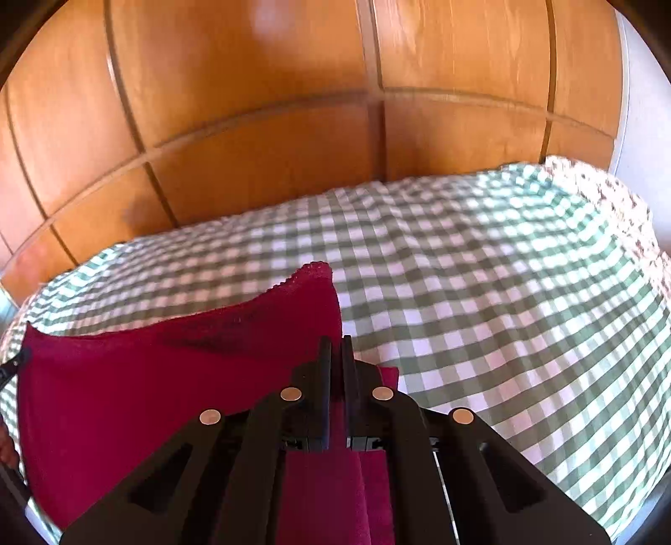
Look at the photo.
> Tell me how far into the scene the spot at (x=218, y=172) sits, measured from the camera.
About 36.7 centimeters.
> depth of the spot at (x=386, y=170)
About 40.8 centimeters.
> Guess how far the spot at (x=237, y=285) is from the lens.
About 25.5 centimeters.
